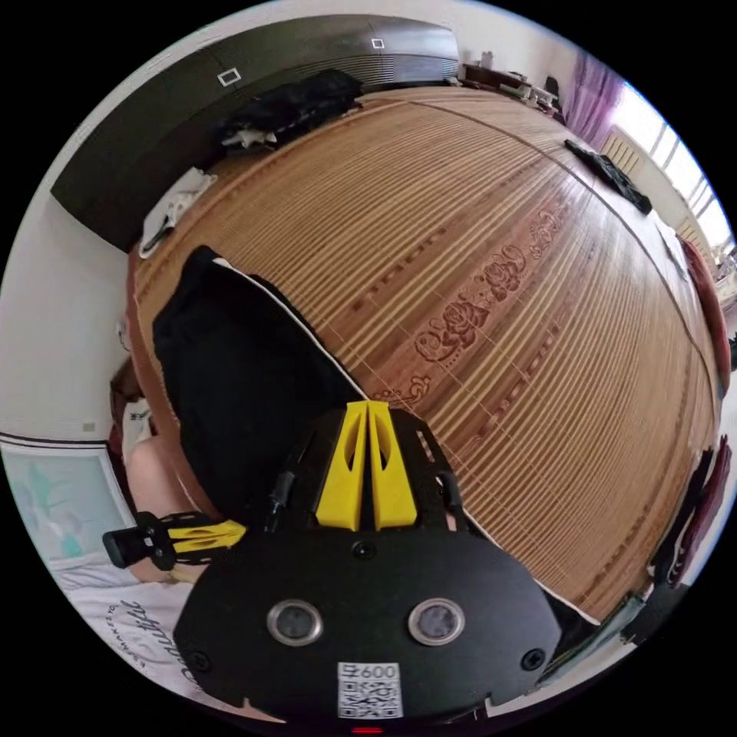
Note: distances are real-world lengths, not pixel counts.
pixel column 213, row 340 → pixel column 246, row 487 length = 26.3 centimeters.
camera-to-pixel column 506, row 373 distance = 29.2 centimeters.
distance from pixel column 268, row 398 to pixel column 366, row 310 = 20.5 centimeters.
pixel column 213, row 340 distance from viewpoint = 32.9 centimeters.
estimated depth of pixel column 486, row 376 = 29.5 centimeters.
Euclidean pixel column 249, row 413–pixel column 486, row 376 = 37.1 centimeters.
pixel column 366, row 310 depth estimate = 33.1 centimeters.
